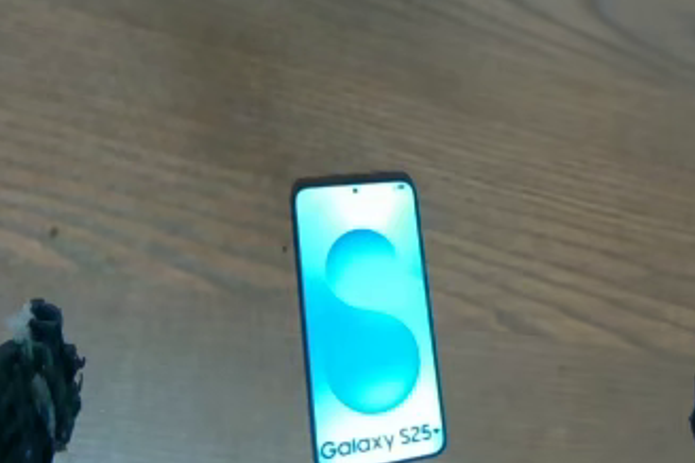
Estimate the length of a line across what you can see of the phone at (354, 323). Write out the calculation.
True size ~ 7.5 cm
Endpoints: (302, 328), (431, 317)
Size in pixels = sqrt((431 - 302)**2 + (328 - 317)**2) = 129 px
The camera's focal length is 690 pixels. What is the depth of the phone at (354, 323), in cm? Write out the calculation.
Distance = focal length * true size / size in pixels = 690 * 7.5 / 129 = 40.1 cm
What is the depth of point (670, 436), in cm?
44.0
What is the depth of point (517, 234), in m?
0.443
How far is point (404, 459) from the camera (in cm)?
37.9
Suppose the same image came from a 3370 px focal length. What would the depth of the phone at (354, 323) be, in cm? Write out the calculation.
Distance = focal length * true size / size in pixels = 3370 * 7.5 / 129 = 195.9 cm
